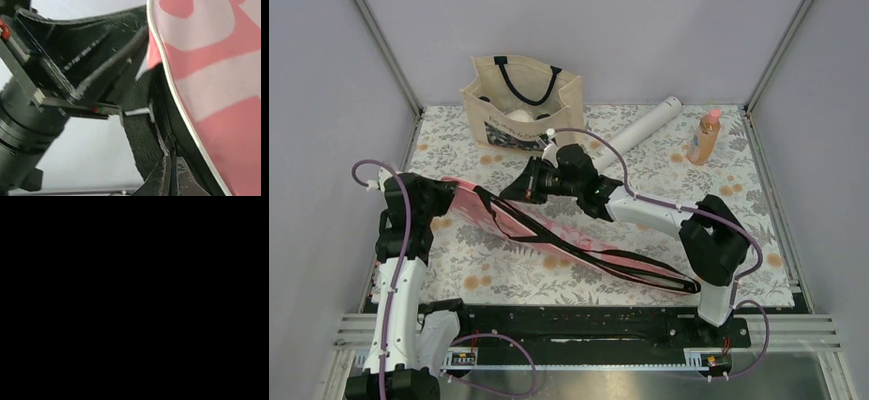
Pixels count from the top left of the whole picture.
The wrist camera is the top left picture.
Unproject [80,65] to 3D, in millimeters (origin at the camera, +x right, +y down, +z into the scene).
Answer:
(-35, -23, 233)

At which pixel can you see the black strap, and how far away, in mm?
(143, 147), 174 mm

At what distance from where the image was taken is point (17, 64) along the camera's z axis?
0.241 metres

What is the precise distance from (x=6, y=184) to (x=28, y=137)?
5.4 centimetres

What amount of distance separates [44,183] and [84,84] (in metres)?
0.583

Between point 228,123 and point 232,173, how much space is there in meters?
0.027

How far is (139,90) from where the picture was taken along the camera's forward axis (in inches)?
7.02

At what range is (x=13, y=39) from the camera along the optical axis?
252 millimetres

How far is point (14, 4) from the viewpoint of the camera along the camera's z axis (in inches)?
11.96

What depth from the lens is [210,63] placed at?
0.572 ft

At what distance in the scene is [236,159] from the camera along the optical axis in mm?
138

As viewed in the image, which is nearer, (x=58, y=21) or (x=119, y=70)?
(x=119, y=70)

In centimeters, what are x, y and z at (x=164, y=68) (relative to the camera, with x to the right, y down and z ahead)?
(1.9, -1.6, 17.3)

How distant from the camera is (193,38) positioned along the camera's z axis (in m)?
0.186

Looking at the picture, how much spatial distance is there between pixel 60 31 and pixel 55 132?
3.23 inches

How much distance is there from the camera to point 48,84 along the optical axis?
24.2 cm

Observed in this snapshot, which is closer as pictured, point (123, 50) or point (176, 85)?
point (176, 85)

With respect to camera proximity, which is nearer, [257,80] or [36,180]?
[257,80]
